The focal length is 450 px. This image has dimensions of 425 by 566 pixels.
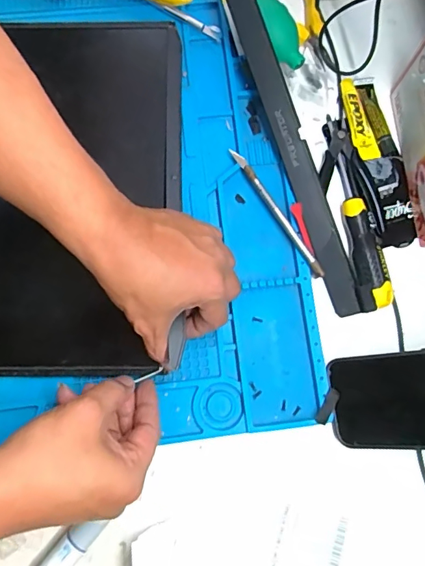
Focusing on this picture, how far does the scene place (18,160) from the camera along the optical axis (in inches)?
11.44

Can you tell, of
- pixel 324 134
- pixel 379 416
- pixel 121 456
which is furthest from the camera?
pixel 324 134

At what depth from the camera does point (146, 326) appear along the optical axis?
0.352 meters

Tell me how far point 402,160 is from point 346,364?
0.216 metres

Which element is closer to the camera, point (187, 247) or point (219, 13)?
point (187, 247)

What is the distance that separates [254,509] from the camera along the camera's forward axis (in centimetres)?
40.2

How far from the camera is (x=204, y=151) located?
444 mm

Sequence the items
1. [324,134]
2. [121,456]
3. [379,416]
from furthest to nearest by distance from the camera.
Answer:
[324,134] → [379,416] → [121,456]

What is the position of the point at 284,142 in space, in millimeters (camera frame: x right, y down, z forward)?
(70, -136, 426)

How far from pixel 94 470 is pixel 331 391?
209 mm

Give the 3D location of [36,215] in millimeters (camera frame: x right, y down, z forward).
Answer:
(-124, -48, 315)

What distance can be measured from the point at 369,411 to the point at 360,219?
6.72 inches

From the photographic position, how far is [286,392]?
1.362ft

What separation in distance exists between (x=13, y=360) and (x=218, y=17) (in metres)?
0.408

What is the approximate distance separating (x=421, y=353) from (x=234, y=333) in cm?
15.5

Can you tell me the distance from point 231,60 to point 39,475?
411 millimetres

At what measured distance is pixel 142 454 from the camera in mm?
335

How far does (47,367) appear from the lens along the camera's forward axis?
1.333 ft

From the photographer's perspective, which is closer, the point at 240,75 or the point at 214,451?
the point at 214,451

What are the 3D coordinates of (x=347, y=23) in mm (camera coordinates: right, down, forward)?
(148, -284, 470)

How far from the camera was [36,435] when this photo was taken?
30.0cm

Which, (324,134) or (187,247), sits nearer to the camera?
(187,247)

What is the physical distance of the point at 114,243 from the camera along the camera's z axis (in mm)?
316
